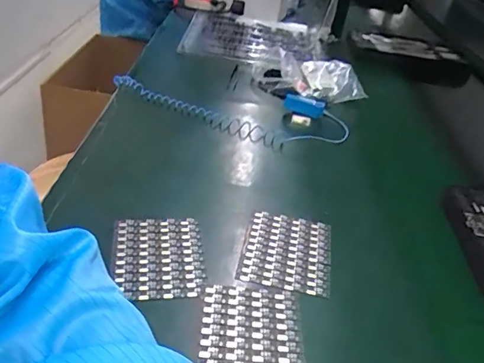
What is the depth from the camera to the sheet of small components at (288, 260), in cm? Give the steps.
Edges: (242, 244), (330, 262)
Physical span parallel to the image plane ≈ 8.6 cm
Apparent span = sqrt((330 - 242)^2 + (262 - 244)^2) = 90 px
Focal length ≈ 450 px
Depth = focal length * physical span / apparent span = 450 * 8.6 / 90 = 43.0 cm
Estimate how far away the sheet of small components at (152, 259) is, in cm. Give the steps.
Edges: (111, 261), (204, 260)
Physical span parallel to the image plane ≈ 8.4 cm
Apparent span = sqrt((204 - 111)^2 + (261 - 260)^2) = 93 px
Depth = focal length * physical span / apparent span = 450 * 8.4 / 93 = 40.6 cm
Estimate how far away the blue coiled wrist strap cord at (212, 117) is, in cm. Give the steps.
Edges: (115, 86), (347, 127)
Physical span parallel to the image plane ≈ 35.4 cm
Apparent span = sqrt((347 - 115)^2 + (127 - 86)^2) = 236 px
Depth = focal length * physical span / apparent span = 450 * 35.4 / 236 = 67.5 cm
